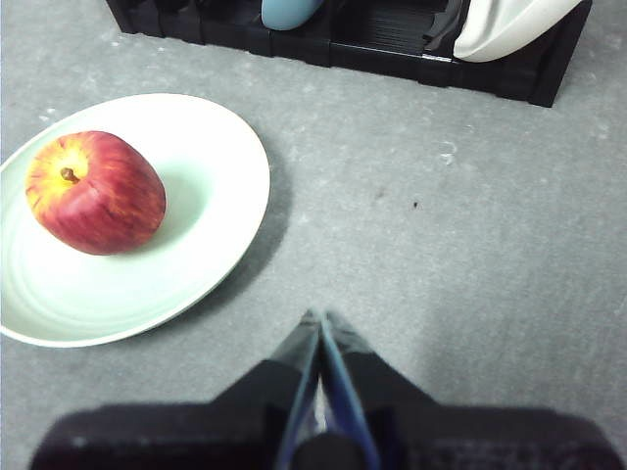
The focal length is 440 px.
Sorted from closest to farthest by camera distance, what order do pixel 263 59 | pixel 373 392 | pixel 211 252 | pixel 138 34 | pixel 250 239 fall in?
1. pixel 373 392
2. pixel 250 239
3. pixel 211 252
4. pixel 263 59
5. pixel 138 34

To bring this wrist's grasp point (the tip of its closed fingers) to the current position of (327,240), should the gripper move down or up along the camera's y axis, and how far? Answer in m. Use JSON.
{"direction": "up", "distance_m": 0.022}

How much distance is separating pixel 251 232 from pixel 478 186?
6.04 inches

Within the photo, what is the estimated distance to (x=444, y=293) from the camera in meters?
0.257

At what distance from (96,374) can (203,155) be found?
164 millimetres

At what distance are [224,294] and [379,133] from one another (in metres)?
0.163

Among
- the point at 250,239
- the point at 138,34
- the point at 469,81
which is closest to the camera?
the point at 250,239

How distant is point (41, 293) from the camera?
0.905ft

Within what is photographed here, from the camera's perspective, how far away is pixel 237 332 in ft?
0.841

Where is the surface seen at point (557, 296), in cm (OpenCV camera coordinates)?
(13.3, 3.5, 24.9)

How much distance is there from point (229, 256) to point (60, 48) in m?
0.324

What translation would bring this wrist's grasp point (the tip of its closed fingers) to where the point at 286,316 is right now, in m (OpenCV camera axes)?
(-0.020, 0.023, 0.125)

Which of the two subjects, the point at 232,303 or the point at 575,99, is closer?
the point at 232,303

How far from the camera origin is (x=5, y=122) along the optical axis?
37.9cm

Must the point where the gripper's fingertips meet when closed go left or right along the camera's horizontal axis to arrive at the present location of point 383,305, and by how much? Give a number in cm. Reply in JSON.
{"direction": "right", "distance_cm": 3.6}

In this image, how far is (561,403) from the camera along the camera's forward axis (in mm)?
219

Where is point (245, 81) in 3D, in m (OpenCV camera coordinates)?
(-0.065, -0.130, 0.378)

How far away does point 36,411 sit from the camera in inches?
9.52

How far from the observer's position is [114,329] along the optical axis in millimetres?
251

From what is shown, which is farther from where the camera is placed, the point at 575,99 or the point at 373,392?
the point at 575,99

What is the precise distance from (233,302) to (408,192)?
13.5 cm

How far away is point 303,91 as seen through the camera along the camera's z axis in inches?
14.35

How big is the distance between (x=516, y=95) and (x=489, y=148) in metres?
0.055

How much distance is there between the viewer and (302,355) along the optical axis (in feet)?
0.321

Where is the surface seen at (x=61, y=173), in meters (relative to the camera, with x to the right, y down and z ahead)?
(-0.143, -0.033, 0.244)

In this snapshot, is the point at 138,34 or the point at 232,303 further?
the point at 138,34

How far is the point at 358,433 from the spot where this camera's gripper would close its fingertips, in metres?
0.056
